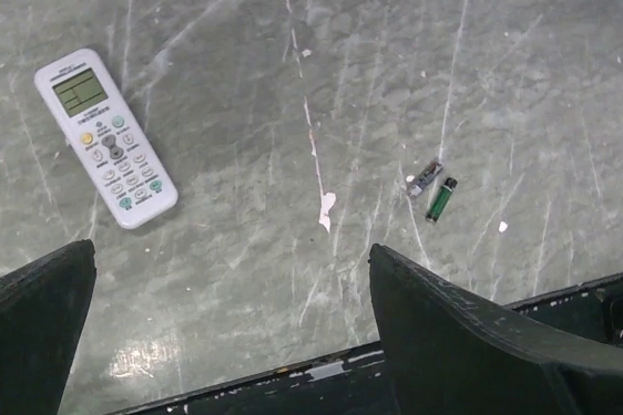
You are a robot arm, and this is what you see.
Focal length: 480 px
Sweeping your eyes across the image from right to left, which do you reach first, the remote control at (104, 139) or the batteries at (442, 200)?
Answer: The batteries.
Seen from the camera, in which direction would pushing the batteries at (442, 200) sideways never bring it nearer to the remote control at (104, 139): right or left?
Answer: Right.
